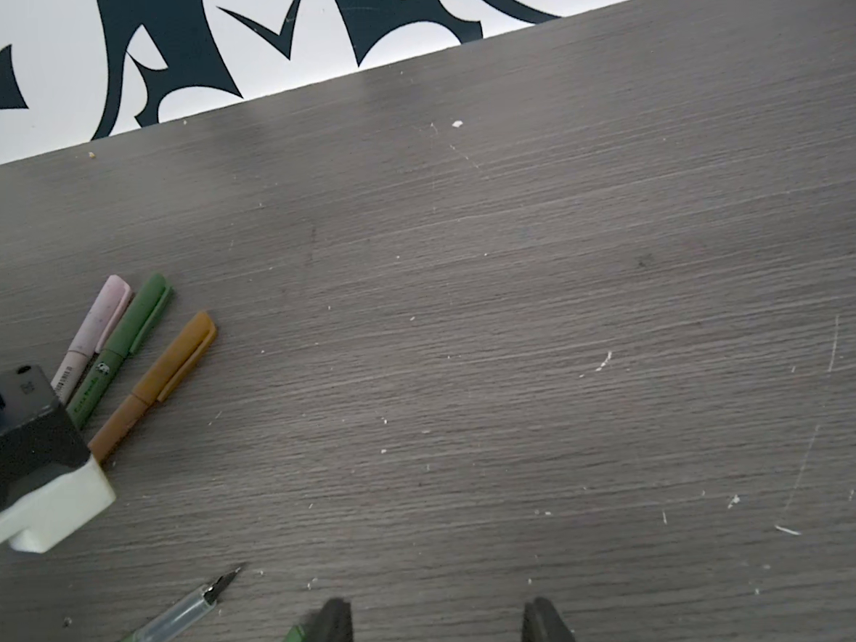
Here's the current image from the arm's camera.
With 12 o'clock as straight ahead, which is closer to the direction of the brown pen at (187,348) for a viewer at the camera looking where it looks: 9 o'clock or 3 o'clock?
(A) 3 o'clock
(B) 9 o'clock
B
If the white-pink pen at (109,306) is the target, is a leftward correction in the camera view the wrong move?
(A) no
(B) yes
A
